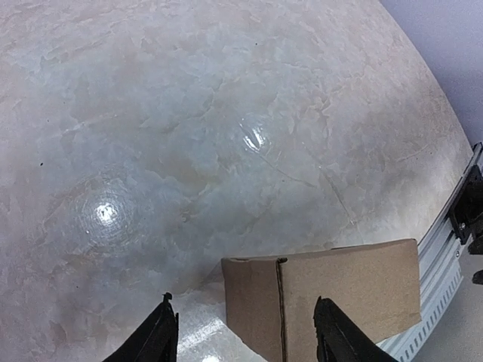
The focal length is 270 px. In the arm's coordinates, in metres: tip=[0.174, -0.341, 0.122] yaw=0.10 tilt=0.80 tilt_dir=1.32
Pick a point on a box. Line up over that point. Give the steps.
Box: pixel (339, 290)
Going straight down, the gripper lands at: (196, 284)
Error right in the image ≈ 0.056 m
Error up in the image ≈ 0.001 m
Image right, in the arm's axes = (cos(yaw), sin(yaw)) = (cos(0.10), sin(0.10)) = (0.995, 0.100)
Image up, in the arm's axes = (-sin(yaw), cos(yaw)) = (-0.100, 0.995)
Move = error right · image right + error up · image up = 0.056 · (0.995, 0.100) + 0.001 · (-0.100, 0.995) = (0.056, 0.007) m
Goal = tip + move = (0.174, -0.341) + (0.056, 0.007) = (0.230, -0.334) m
Length of the move = √(0.056² + 0.007²) = 0.056 m
Lined up before the move (within 0.02 m)? 0.056 ≥ 0.02, so no
